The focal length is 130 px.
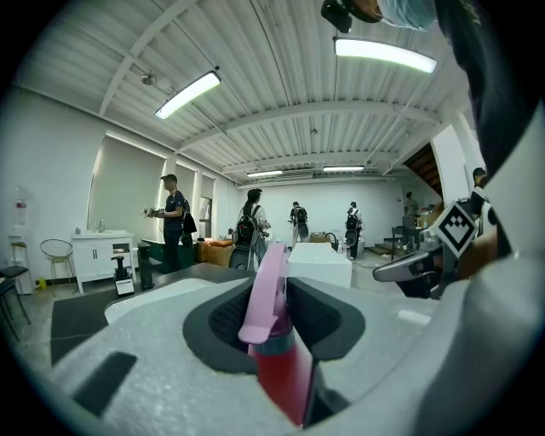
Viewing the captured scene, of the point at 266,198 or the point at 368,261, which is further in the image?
the point at 266,198

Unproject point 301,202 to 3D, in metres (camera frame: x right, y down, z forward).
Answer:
(1.071, -0.525, 4.782)

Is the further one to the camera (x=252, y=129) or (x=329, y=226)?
(x=329, y=226)

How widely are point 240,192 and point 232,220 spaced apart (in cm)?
126.7

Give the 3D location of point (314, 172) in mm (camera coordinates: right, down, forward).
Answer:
(1562, -1630, 4532)

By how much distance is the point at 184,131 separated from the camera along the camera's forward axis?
223.5 centimetres

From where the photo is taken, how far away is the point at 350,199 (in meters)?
4.355

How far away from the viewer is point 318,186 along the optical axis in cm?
462.5

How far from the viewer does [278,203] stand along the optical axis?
5.007 metres

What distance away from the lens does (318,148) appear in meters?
3.128

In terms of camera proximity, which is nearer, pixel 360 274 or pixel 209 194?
pixel 360 274

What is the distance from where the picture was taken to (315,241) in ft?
12.858

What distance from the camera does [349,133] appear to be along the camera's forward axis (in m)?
2.354

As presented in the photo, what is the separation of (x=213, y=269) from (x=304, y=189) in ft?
14.963

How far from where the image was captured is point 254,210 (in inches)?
71.05

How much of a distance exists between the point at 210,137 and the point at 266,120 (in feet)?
4.126

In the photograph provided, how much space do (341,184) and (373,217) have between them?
5.774 ft

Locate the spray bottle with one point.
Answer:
(271, 280)
